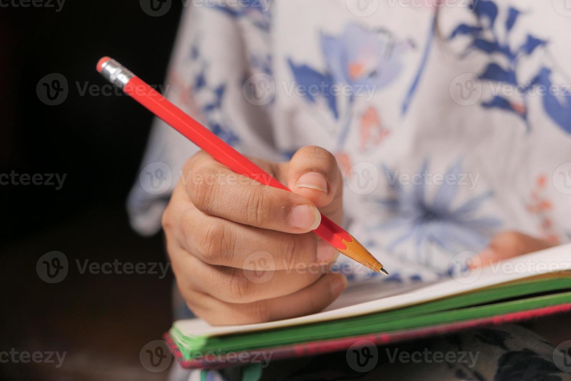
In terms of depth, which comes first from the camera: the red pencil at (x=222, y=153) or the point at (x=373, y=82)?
the red pencil at (x=222, y=153)
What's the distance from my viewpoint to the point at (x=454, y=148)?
36.7 cm
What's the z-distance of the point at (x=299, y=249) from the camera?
26.3 cm
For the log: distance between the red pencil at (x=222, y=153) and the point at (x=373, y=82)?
16.1 cm
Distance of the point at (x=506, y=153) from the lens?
35.8 cm
